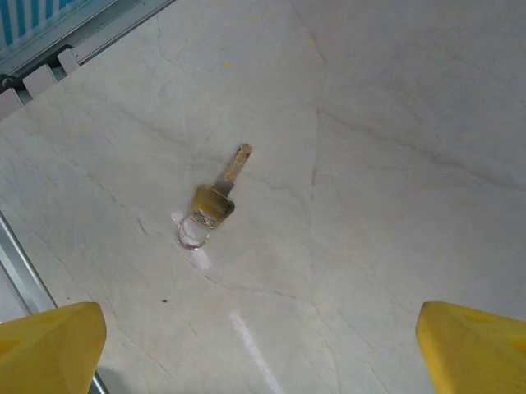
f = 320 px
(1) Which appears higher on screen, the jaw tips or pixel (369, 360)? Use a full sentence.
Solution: In the image, the jaw tips appear higher than pixel (369, 360).
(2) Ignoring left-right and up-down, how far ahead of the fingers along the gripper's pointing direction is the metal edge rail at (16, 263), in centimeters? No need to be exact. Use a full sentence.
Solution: Moving straight along its axis, the tool tip reaches the level of the metal edge rail at (16, 263) after 10 cm.
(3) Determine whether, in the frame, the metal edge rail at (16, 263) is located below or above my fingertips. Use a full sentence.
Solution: The metal edge rail at (16, 263) appears above the fingertips in the frame.
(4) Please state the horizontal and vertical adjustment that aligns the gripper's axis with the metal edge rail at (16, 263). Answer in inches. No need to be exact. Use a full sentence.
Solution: Aligning the claw with the metal edge rail at (16, 263) in the gripper's own frame takes 6 in left and 2 in down.
